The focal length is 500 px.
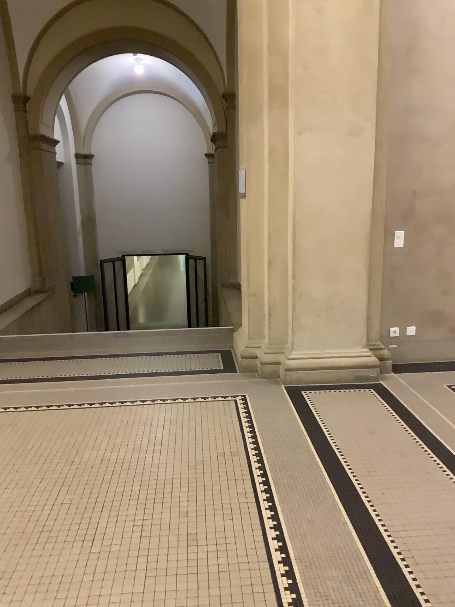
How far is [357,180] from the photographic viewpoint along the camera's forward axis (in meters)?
4.06

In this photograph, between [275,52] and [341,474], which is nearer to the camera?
[341,474]

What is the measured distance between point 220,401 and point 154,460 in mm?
1002

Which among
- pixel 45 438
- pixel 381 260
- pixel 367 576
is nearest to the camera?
pixel 367 576

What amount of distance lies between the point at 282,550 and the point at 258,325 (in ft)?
8.08

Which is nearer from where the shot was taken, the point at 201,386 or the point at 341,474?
the point at 341,474

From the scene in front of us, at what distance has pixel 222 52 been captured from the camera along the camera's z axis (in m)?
4.66

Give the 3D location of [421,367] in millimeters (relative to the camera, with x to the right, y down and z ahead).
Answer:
(1816, 657, 4691)

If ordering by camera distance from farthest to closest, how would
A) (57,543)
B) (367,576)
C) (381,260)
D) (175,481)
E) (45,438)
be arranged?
(381,260) → (45,438) → (175,481) → (57,543) → (367,576)

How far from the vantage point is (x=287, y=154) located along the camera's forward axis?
404 cm

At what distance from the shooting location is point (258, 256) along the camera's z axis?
174 inches

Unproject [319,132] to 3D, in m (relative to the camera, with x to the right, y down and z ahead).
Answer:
(0.73, -1.28, 3.95)

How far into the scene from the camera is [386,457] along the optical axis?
9.94 ft

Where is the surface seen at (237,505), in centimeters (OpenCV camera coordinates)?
(5, 108, 262)

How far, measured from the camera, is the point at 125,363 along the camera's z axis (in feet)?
15.6

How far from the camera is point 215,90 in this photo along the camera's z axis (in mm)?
4867

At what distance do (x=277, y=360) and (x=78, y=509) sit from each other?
87.8 inches

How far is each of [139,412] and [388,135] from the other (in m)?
3.10

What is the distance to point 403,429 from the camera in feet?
11.1

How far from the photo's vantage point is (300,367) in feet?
14.1

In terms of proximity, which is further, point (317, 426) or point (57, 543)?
point (317, 426)

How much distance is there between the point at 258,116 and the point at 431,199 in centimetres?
170

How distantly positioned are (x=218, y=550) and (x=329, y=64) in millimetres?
3419
